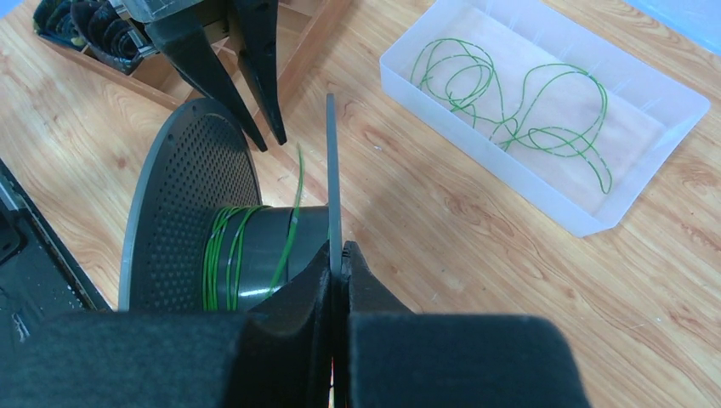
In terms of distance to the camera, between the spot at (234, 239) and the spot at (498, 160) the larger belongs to the spot at (498, 160).
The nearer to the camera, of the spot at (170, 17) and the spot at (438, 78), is the spot at (170, 17).
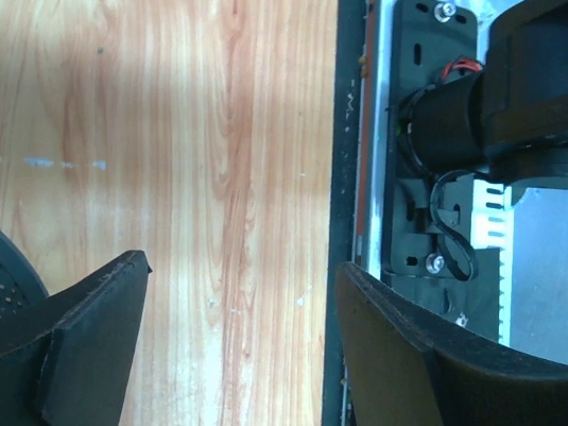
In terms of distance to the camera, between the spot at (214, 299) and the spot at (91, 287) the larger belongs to the spot at (214, 299).
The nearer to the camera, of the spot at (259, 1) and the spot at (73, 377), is the spot at (73, 377).
